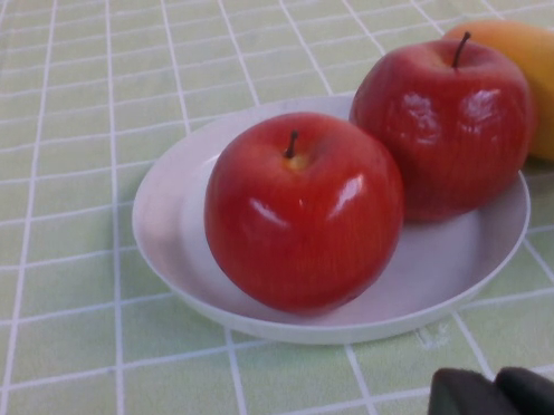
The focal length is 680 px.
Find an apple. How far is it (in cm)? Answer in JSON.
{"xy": [303, 216], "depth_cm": 24.3}
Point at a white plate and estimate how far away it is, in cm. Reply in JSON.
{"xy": [442, 262], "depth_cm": 30.9}
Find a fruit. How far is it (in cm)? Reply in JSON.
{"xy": [552, 58], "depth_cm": 33.4}
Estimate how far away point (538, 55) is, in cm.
33.7
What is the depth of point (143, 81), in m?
0.486
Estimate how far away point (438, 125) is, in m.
0.283
